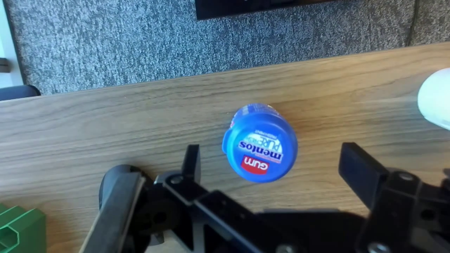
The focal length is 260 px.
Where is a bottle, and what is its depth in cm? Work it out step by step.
Pixel: (260, 151)
Edges: (234, 170), (284, 119)
Span in the image = √((284 - 234)² + (170 - 119)²) = 71 px
Physical span ≈ 5.4 cm
Distance from the camera = focal length × physical span / span in the image = 260 × 5.4 / 71 = 19.8 cm
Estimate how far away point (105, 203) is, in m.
0.099
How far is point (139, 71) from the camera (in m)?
1.045
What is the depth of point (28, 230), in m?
0.315
